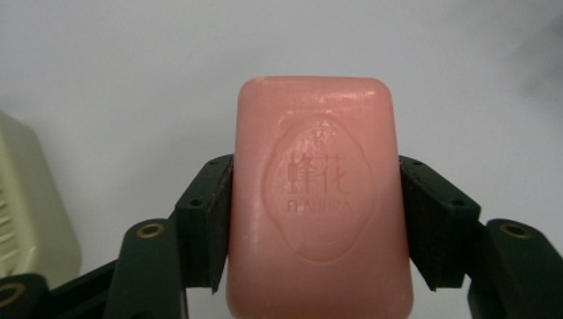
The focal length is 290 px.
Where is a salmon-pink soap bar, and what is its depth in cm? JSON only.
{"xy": [319, 251], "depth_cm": 7.7}
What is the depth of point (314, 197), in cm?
8.1
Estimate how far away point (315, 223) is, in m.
0.079
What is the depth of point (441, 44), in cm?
24.5
